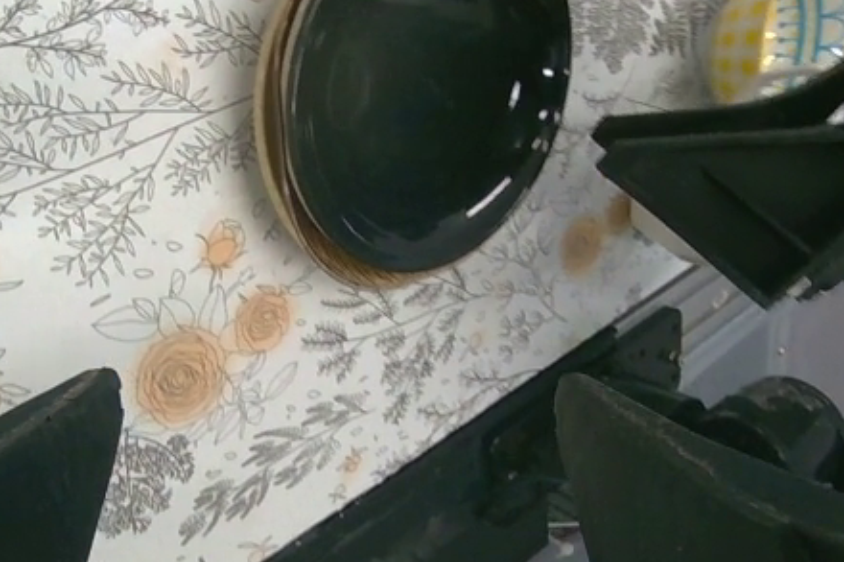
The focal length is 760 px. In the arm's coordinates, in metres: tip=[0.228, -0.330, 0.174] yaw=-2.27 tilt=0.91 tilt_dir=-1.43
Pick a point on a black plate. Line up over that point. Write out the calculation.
Black plate: at (428, 64)
Going straight down, the gripper lands at: (59, 268)
Gap right in the image: about 0.145 m
Gap up in the image: about 0.073 m
Image right, in the arm's axes = (cos(yaw), sin(yaw)) = (cos(-2.27), sin(-2.27)) = (-0.644, -0.765)
Image up, in the arm's axes = (-sin(yaw), cos(yaw)) = (0.765, -0.644)
Move = gap right * image right + gap up * image up = 0.145 * (-0.644, -0.765) + 0.073 * (0.765, -0.644) = (-0.038, -0.158) m
Goal = tip + move = (0.228, -0.330) + (-0.038, -0.158) = (0.190, -0.488) m
Distance to move = sqrt((-0.038)^2 + (-0.158)^2) = 0.163 m
Lined up to begin with (within 0.02 m)? 0.163 >= 0.02, so no
